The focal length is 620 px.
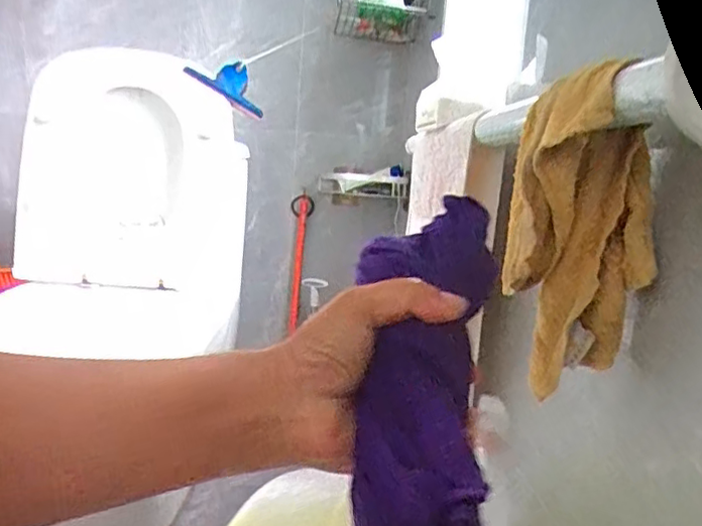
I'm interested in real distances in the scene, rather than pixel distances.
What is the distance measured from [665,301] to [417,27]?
0.939 m

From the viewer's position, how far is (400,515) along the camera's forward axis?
0.268 m

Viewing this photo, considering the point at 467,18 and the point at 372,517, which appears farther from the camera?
the point at 467,18

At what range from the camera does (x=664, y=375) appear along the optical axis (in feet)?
1.347

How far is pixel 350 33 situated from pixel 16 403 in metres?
1.175

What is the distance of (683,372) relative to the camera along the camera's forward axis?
39.0cm

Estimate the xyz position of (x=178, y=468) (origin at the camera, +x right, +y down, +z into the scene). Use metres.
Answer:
(-0.074, 0.088, 0.267)

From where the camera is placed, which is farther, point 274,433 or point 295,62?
point 295,62

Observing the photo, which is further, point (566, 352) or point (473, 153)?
point (473, 153)

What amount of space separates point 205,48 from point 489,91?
67.4cm

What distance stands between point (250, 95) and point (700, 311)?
3.218 feet

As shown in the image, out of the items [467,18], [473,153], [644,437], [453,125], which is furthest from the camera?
[467,18]

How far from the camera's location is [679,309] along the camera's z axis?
15.73 inches

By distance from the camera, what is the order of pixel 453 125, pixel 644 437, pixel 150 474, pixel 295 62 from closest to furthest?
1. pixel 150 474
2. pixel 644 437
3. pixel 453 125
4. pixel 295 62

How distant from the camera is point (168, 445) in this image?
0.264m

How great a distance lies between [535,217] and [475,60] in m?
0.502

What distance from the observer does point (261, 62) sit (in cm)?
114.8

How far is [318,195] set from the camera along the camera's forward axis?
1.486m

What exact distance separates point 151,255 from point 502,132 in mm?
799

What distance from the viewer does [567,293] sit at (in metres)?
0.438

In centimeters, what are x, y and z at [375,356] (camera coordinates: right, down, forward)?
(1.2, 4.6, 30.4)

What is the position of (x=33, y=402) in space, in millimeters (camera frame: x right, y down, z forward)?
(-122, 54, 240)

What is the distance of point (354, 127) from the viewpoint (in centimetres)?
151.0
